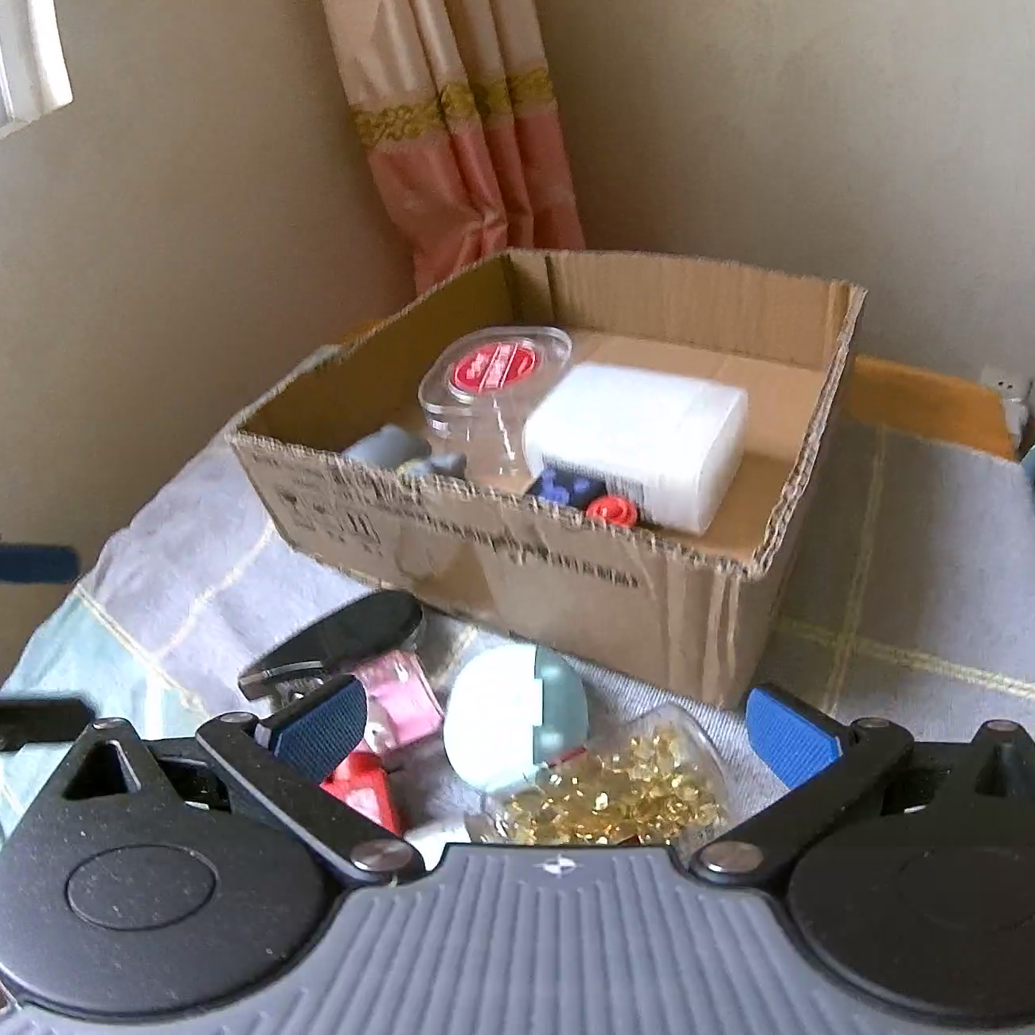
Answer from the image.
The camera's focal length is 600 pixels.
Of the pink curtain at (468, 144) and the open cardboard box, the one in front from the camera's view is the open cardboard box.
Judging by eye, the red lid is 28 centimeters from the camera.
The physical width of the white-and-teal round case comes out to 5 centimeters.
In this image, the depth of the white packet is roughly 23 centimeters.
